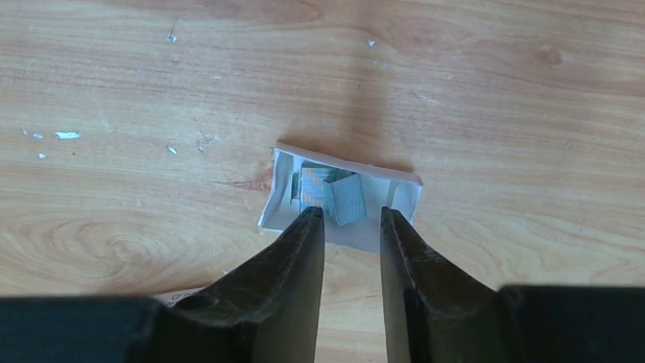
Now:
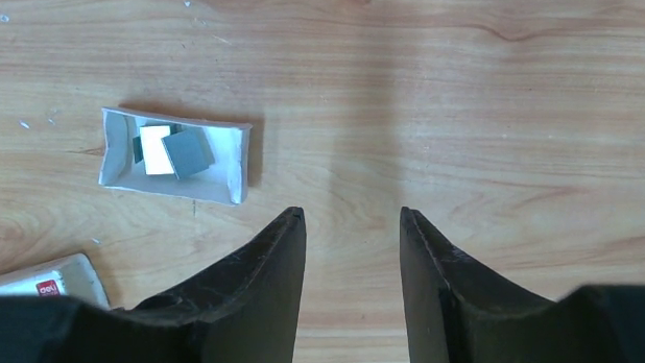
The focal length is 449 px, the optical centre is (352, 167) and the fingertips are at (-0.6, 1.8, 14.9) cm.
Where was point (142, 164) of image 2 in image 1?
[297, 203]
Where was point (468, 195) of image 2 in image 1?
[613, 261]
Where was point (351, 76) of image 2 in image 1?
[524, 135]
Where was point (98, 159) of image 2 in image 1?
[245, 192]
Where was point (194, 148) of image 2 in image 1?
[357, 193]
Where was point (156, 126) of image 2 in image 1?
[320, 168]
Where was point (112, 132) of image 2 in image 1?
[278, 171]
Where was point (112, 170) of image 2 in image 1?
[270, 210]
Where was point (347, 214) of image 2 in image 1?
[491, 269]
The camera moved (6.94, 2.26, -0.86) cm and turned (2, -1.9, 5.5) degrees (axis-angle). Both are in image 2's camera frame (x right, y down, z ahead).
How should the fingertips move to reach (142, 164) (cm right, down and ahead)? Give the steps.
Match in image 1: (297, 203)
Lens distortion: small
With the camera's turn undone = (297, 203) rotated by (-2, 1.9, -5.5) degrees = (316, 223)
Shift in x = 316 − 142 = 174 px
Pixels from centre = 316 − 352 = -36 px
Depth = (focal length × move right − pixels from centre × move ahead) / shift = (449 × 6.94 − (-36) × (-0.86)) / 174 = (3116.06 − 30.96) / 174 = 3085.1 / 174 = 17.7 cm
Right of the camera = (x − centre x) × depth / focal length = (142 − 352) × 17.7 / 449 = -8.3 cm
Down from the camera = (y − centre y) × depth / focal length = (164 − 167) × 17.7 / 449 = -0.1 cm
From the fingertips = (right, down, depth) − fingertips = (-8.3, -0.1, 17.7) − (-0.6, 1.8, 14.9) = (-7.7, -1.9, 2.8) cm
Would closing now pinch that exact spot? no
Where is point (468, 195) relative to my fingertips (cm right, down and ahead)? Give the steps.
Match in image 1: (613, 261)
Lens distortion: small
With the camera's turn undone = (613, 261) rotated by (-2, 1.9, -5.5) degrees = (644, 253)
Shift in x = 644 − 468 = 176 px
Pixels from centre = 644 − 352 = 292 px
Depth = (focal length × move right − pixels from centre × move ahead) / shift = (449 × 6.94 − 292 × (-0.86)) / 176 = (3116.06 − (-251.12)) / 176 = 3367.18 / 176 = 19.1 cm
Right of the camera = (x − centre x) × depth / focal length = (468 − 352) × 19.1 / 449 = 4.9 cm
Down from the camera = (y − centre y) × depth / focal length = (195 − 167) × 19.1 / 449 = 1.2 cm
From the fingertips = (right, down, depth) − fingertips = (4.9, 1.2, 19.1) − (-0.6, 1.8, 14.9) = (5.5, -0.6, 4.2) cm
Would closing now pinch that exact spot? no
